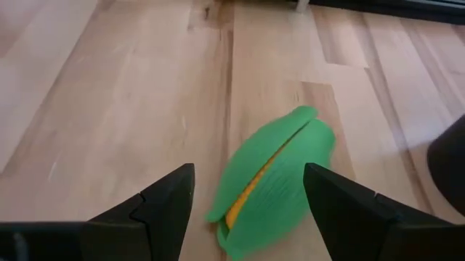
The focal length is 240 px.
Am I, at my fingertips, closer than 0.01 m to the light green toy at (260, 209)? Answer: No
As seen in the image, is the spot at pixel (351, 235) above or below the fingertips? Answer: Below
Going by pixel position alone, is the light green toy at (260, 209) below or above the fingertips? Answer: Below
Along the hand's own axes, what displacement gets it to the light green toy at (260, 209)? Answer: Right: 0.005 m, down: 0.027 m and forward: 0.008 m
